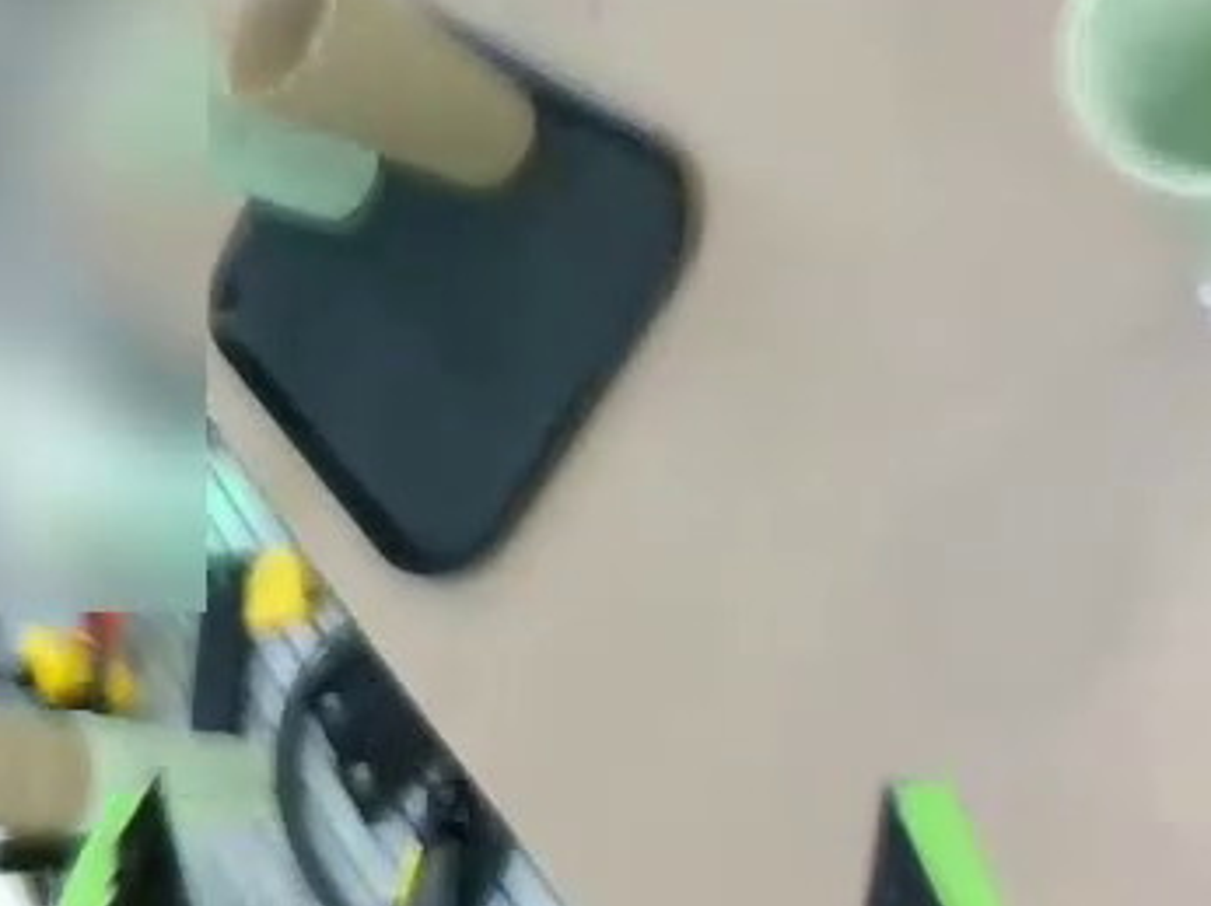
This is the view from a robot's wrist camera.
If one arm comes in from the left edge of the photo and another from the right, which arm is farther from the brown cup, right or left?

Right.

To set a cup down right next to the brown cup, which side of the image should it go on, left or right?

Left.

